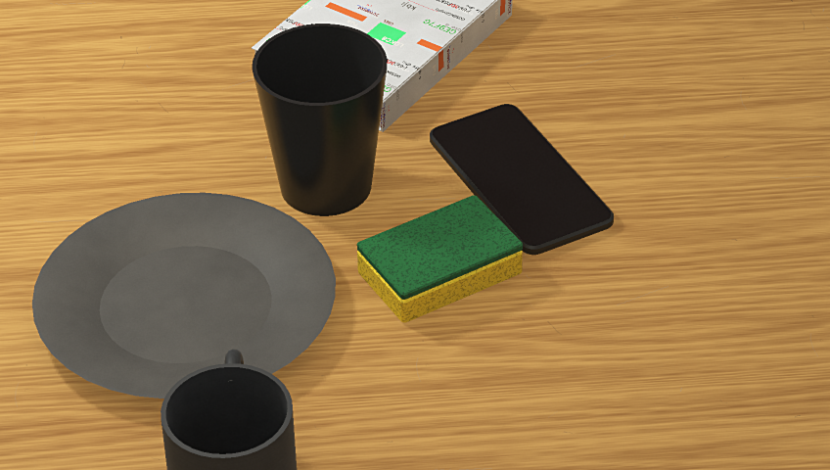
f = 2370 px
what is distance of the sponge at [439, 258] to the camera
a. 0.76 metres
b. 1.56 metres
b
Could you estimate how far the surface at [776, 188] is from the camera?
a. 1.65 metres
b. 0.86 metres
a
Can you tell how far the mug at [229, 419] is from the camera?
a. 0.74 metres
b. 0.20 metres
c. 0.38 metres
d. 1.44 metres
d
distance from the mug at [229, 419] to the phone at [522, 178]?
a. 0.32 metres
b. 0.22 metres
a
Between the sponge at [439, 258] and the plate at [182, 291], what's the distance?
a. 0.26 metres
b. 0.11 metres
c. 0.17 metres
c
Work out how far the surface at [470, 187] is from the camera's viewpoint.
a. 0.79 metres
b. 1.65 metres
b
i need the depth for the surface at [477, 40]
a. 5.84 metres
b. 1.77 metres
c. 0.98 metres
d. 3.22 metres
b
